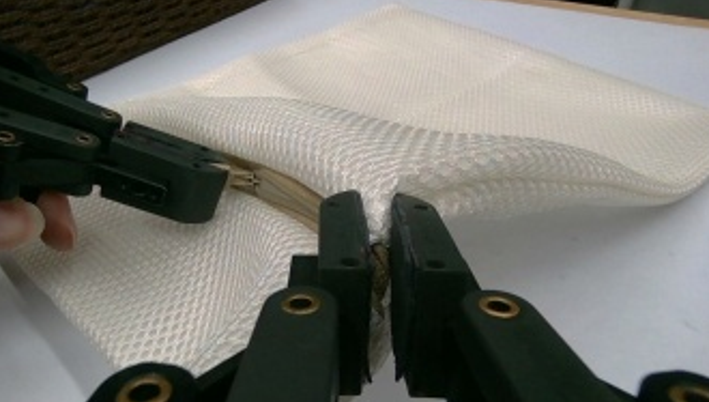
Question: At what distance from the camera does the spot at <639, 177> appear?
A: 21 centimetres
B: 10 centimetres
Answer: A: 21 centimetres

Question: Please tell me the depth of the spot at <619, 325> as seen from the camera.
A: 32 centimetres
B: 54 centimetres
C: 18 centimetres
Answer: C: 18 centimetres

Question: How far is the spot at <415, 385> away from the spot at <619, 325>?
A: 14 centimetres
B: 30 centimetres
C: 66 centimetres
D: 143 centimetres
Answer: A: 14 centimetres

Question: Give the depth of the spot at <566, 325> relative to the camera.
A: 18 centimetres
B: 38 centimetres
Answer: A: 18 centimetres

Question: depth check: the spot at <327, 267> vs the spot at <162, 306>, which is farther
A: the spot at <327, 267>
B: the spot at <162, 306>
Answer: B: the spot at <162, 306>

Question: I'm trying to figure out if the spot at <121, 166> or the spot at <415, 385> is closer to the camera. Which?
A: the spot at <121, 166>
B: the spot at <415, 385>
Answer: B: the spot at <415, 385>

